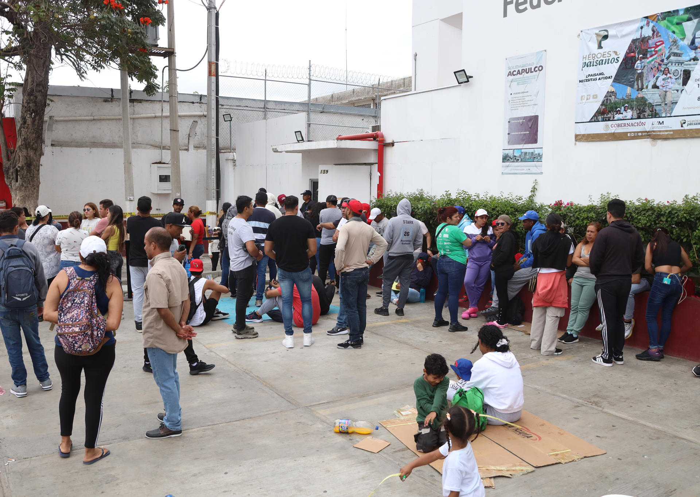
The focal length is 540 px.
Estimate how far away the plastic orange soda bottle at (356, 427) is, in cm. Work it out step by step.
Edges: (334, 425), (374, 427)
Actual span: about 34.3 cm
Apparent span = sqrt((374 - 334)^2 + (427 - 425)^2) = 40 px
Distance = focal length * actual span / apparent span = 540 * 34.3 / 40 = 463.1 cm
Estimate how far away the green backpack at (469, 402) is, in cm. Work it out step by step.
Edges: (478, 388), (478, 431)
Actual span: about 36.6 cm
Apparent span = 431 - 388 = 43 px
Distance = focal length * actual span / apparent span = 540 * 36.6 / 43 = 459.6 cm
